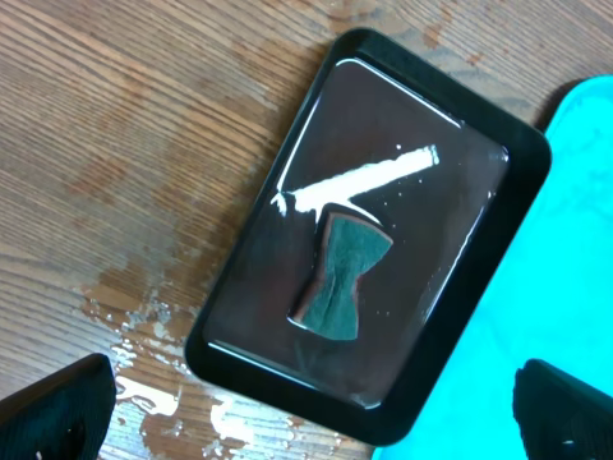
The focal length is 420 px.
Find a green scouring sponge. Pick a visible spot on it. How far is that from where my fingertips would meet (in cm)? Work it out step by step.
Where the fingertips would meet: pixel (311, 377), depth ≈ 9.5 cm
Green scouring sponge: pixel (358, 243), depth ≈ 30.8 cm
Ahead = object depth - fingertip depth = 30.8 - 9.5 = 21.3 cm
Right of the fingertips ≈ 3.2 cm
Down from the fingertips ≈ -2.5 cm
Total distance = sqrt(ahead^2 + right^2 + down^2) = sqrt(21.3^2 + 3.2^2 + (-2.5)^2) = 21.7 cm
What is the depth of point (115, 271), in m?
0.31
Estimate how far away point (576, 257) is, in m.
0.37
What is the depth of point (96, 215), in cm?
30.5
